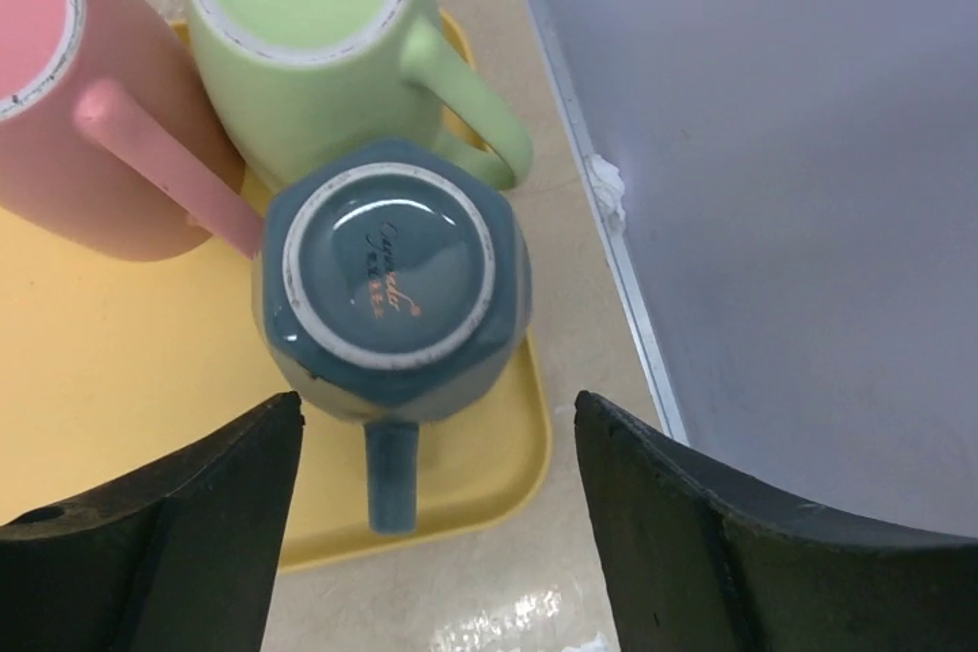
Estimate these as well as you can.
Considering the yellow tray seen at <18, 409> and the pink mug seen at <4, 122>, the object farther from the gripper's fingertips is the yellow tray.
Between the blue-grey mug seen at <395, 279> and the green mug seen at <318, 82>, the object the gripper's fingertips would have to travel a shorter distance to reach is the blue-grey mug.
